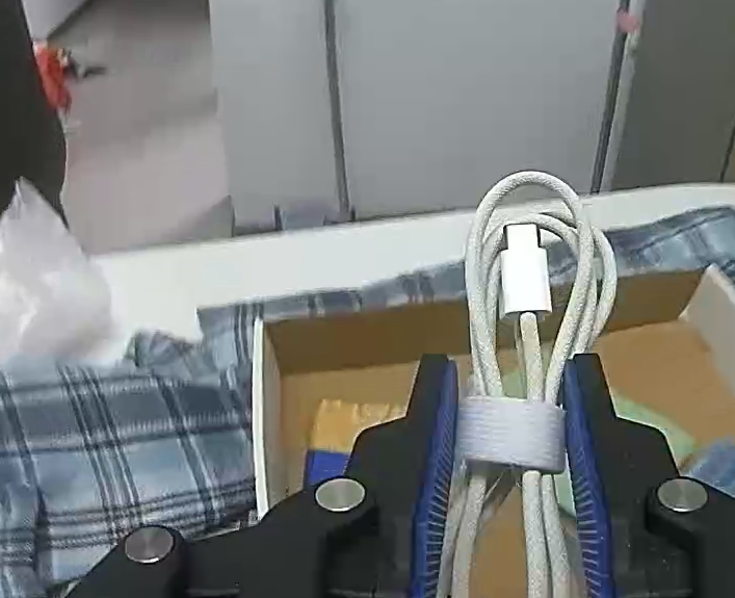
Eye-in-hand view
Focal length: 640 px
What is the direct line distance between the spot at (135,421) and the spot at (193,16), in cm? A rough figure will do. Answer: Close to 324 cm.
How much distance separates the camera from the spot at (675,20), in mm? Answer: I'd say 1090 mm.
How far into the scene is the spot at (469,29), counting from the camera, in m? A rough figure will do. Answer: It's 1.26 m away.
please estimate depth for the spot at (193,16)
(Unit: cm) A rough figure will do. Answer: Approximately 303 cm.
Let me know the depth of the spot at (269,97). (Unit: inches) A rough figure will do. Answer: Around 53 in.
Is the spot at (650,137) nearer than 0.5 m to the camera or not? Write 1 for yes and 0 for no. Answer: 0
